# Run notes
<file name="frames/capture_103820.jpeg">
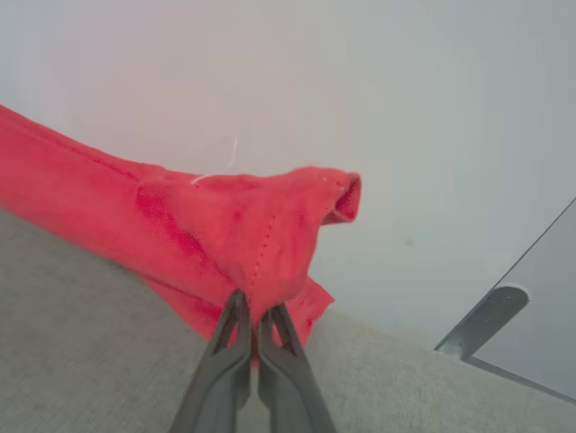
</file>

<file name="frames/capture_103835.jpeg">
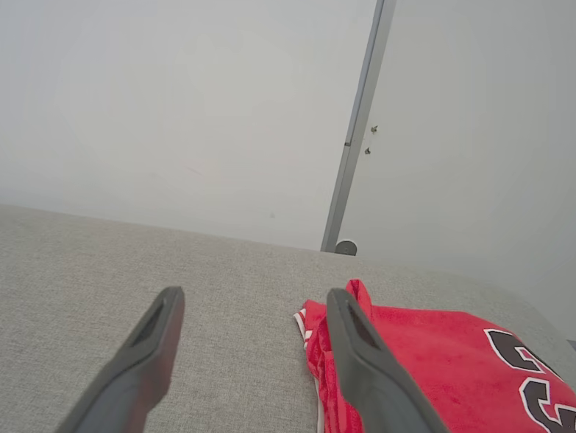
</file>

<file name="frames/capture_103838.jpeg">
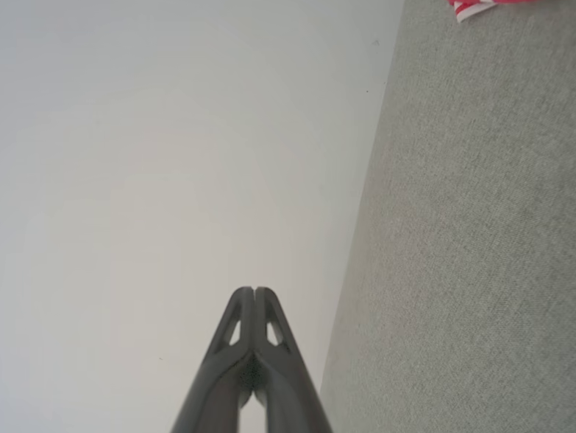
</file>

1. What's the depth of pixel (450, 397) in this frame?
0.213 m.
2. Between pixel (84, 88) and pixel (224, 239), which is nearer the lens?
Pixel (84, 88).
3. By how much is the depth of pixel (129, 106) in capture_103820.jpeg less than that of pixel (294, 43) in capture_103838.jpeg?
0.119 m.
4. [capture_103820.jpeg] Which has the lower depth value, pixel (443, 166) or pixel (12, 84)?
Pixel (443, 166).
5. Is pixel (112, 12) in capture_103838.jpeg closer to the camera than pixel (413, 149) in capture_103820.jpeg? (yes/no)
No.
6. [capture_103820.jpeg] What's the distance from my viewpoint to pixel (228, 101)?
0.363 m.
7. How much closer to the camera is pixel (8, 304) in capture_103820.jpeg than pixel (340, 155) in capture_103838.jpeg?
0.371 m.
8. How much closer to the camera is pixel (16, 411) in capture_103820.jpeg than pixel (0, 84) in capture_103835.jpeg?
0.366 m.
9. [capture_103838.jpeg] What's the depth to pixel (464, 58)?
0.215 m.
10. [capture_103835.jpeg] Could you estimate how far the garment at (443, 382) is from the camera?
0.252 m.
